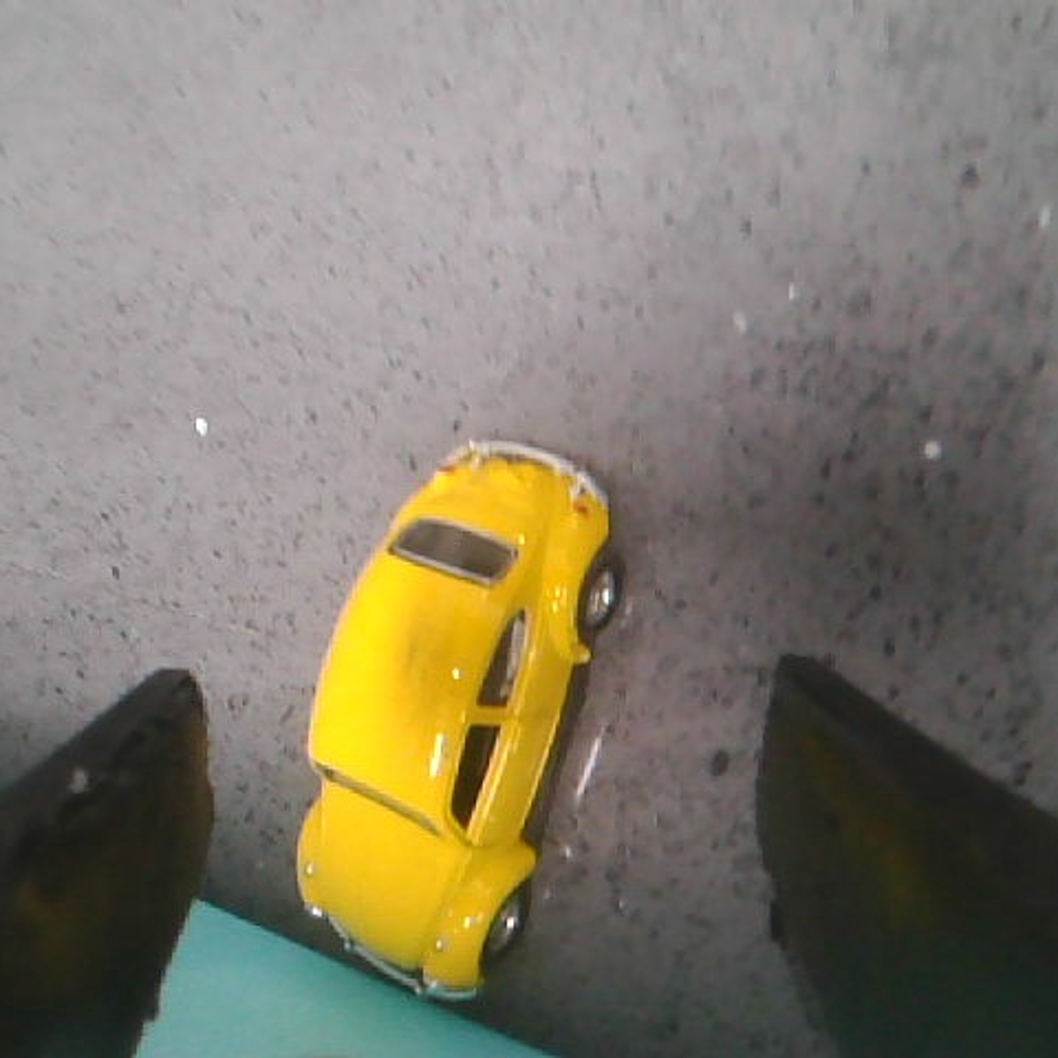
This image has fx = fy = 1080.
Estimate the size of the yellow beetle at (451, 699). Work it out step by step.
True span ≈ 11.1 cm
Opposite edges: (373, 964), (526, 446)
Span in pixels = √((526 − 373)² + (964 − 446)²) = 540 px
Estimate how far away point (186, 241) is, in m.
0.307
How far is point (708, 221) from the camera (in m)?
0.227
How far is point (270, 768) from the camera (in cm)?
26.6
